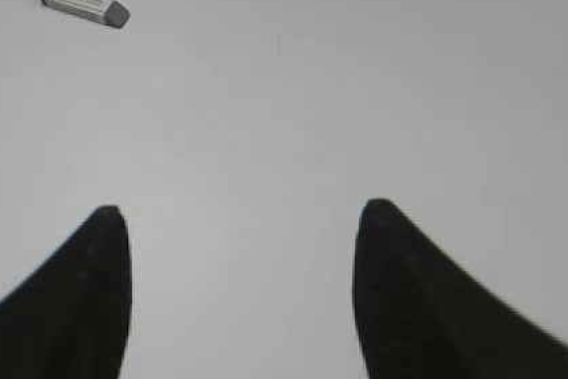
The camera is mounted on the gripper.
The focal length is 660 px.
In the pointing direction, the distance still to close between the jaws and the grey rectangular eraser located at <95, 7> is 13.4 in.
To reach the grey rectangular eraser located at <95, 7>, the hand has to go left.
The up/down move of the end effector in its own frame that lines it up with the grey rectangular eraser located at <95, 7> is 1.7 in down.
